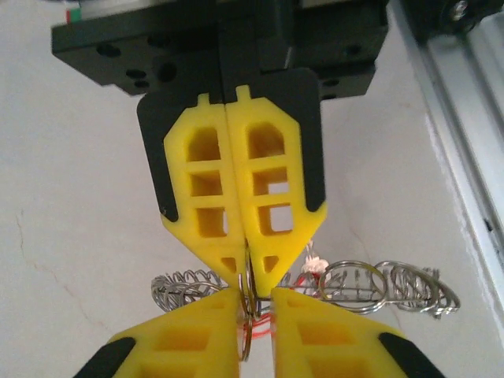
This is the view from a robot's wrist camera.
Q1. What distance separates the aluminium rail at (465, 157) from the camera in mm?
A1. 245 millimeters

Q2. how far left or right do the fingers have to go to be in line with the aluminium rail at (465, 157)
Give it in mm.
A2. 167 millimeters to the right

